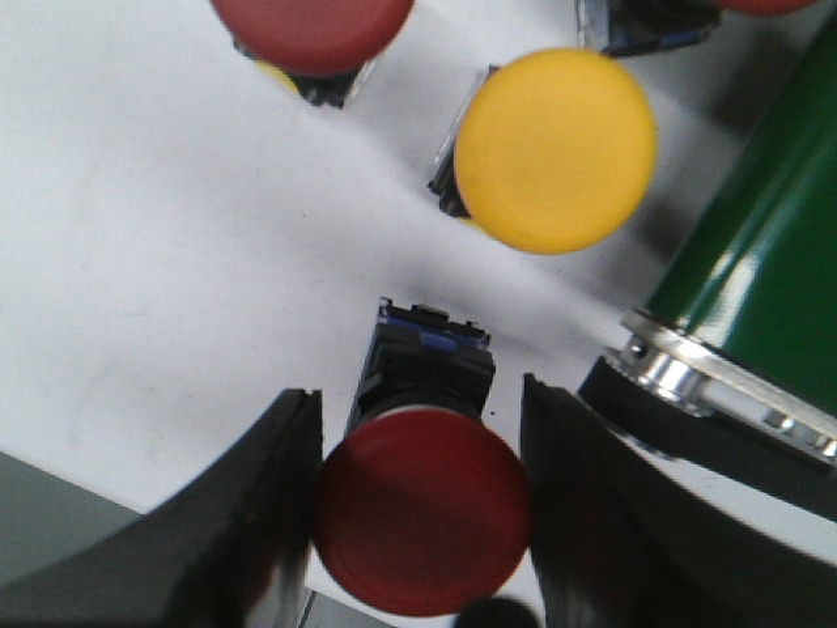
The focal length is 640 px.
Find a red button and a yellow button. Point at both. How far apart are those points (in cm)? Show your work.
Red button: at (423, 526), depth ~ 10.6 cm
Yellow button: at (556, 140), depth ~ 12.1 cm
Offset in the image plane ~ 7.1 cm
Depth offset = 12.1 - 10.6 = 1.5 cm
Distance = sqrt(offset in the image plane**2 + depth offset**2) = sqrt(7.1**2 + 1.5**2) = 7.3 cm
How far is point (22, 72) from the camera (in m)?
0.183
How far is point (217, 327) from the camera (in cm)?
20.3
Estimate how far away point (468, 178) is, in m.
0.124
